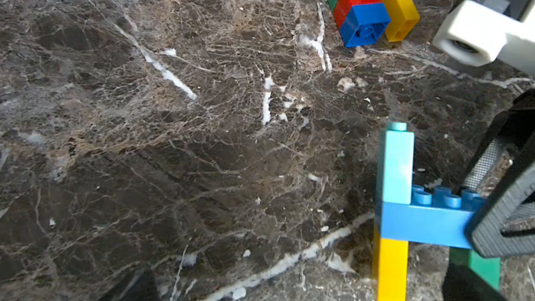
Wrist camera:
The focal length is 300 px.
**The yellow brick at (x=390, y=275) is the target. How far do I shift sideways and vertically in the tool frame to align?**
It's 54mm to the right and 67mm down.

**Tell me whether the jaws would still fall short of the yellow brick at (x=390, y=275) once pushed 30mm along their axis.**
Yes.

